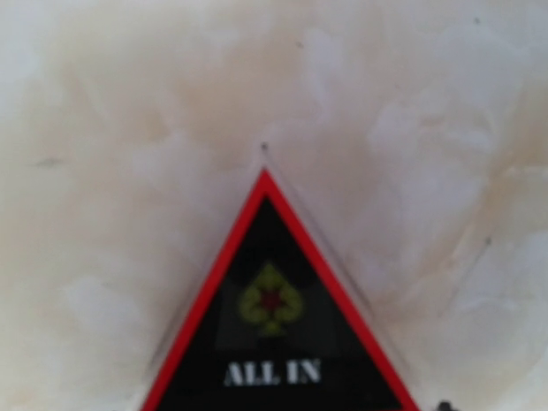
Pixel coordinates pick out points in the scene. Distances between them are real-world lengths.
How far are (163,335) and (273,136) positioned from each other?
0.186 feet

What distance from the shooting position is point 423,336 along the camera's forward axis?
11.1 centimetres

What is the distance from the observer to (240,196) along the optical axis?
10.8 centimetres

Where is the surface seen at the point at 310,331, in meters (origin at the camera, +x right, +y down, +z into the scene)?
(0.007, 0.024, 0.083)

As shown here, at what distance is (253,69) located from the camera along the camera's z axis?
0.105 m

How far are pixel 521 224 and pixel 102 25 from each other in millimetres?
118

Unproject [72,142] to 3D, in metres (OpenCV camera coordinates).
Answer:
(-0.050, -0.016, 0.106)

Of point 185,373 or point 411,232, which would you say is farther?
point 411,232

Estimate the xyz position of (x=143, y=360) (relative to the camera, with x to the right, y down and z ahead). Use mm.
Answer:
(-34, 40, 110)

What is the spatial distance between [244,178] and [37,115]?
56mm

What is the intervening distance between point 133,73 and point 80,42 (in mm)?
17

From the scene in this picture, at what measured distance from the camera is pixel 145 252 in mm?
108

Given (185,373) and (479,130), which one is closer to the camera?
(185,373)

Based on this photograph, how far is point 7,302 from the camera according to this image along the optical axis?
0.109m

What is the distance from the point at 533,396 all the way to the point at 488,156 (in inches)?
2.75

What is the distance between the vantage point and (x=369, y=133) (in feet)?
0.351

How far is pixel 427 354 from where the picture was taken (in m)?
0.111

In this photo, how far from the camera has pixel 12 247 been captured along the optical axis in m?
0.108

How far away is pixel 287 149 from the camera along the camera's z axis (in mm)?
107
